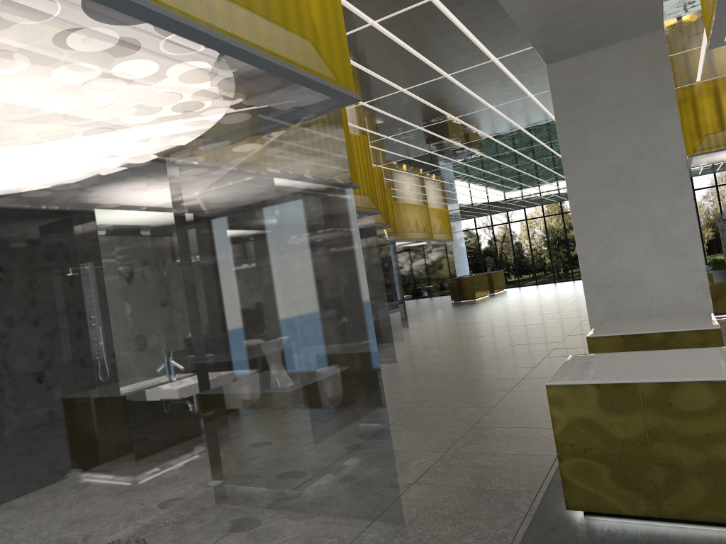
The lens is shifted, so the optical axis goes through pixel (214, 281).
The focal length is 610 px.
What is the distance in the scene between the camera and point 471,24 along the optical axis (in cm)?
936

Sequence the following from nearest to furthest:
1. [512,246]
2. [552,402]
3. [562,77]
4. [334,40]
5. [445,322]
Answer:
[552,402] < [334,40] < [562,77] < [445,322] < [512,246]

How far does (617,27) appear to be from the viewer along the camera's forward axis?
886 centimetres

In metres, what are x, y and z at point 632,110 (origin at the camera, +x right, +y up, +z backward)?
(6.55, 2.69, -9.51)

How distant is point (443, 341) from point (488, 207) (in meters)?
26.3

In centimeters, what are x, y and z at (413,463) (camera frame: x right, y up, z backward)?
(232, -215, -712)

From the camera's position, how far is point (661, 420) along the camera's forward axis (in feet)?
15.0

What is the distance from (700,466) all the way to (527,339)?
12868mm

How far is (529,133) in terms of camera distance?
1854cm

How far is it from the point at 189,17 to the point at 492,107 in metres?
13.3

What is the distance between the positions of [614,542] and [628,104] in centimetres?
774

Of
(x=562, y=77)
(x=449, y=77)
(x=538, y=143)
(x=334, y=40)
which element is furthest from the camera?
(x=538, y=143)

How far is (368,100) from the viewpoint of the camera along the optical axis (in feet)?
41.3

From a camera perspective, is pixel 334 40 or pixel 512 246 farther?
pixel 512 246

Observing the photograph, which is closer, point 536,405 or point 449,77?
point 536,405

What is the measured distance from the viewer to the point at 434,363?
14619mm

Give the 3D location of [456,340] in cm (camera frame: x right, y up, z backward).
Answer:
(735, -181, -1848)

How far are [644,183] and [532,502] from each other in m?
6.57

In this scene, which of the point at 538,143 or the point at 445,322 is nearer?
the point at 538,143

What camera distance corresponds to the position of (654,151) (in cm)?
938

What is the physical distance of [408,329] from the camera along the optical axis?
24326 mm

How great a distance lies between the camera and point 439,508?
5662mm

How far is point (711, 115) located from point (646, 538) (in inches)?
594
